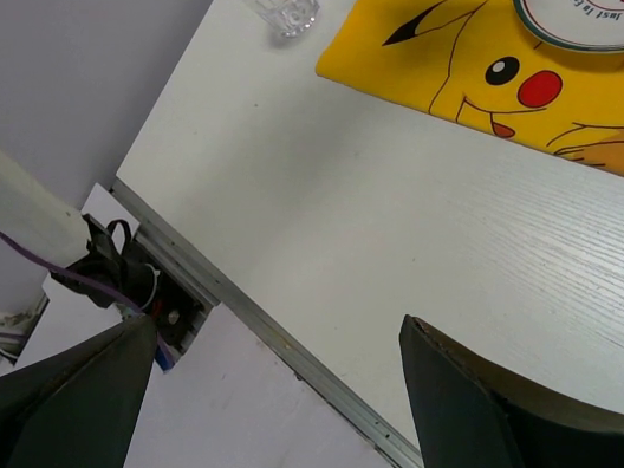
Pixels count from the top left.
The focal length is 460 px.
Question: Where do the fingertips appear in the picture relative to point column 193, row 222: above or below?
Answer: Below

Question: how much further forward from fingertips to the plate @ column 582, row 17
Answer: 0.338m

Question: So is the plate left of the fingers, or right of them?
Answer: Right

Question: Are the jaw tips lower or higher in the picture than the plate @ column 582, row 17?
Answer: Lower

